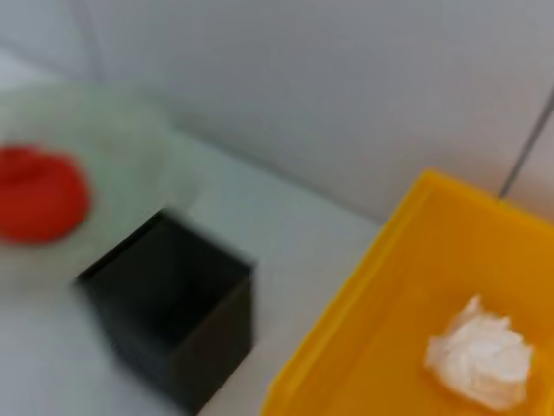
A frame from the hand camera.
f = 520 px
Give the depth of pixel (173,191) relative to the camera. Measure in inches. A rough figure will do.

18 in.

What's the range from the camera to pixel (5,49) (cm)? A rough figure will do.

60 cm.

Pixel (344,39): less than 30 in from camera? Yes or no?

Yes.

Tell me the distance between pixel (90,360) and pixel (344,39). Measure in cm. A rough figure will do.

28 cm.

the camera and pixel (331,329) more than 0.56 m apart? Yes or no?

No.

